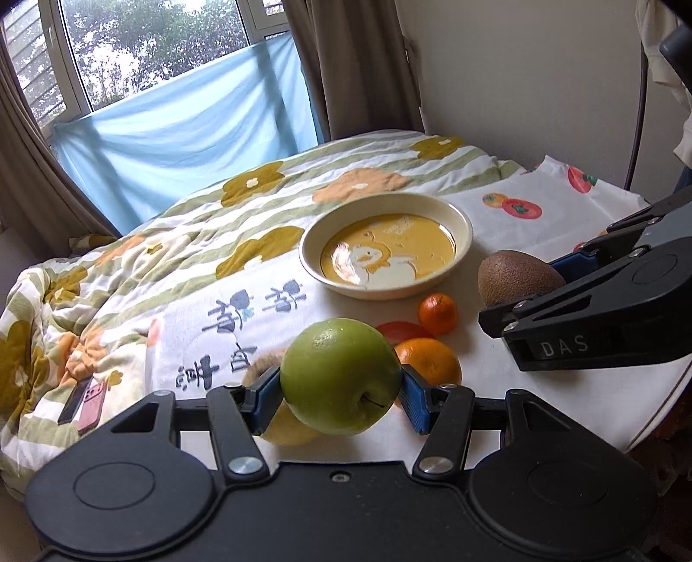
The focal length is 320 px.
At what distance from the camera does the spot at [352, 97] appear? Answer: Close to 133.3 cm.
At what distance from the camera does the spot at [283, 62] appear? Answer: Close to 126.6 cm.
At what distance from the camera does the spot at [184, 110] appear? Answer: Close to 122.6 cm.
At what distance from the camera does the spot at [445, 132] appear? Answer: Close to 133.9 cm.
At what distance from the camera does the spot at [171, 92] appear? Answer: Close to 114.4 cm.
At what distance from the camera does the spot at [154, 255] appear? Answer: Close to 93.9 cm.
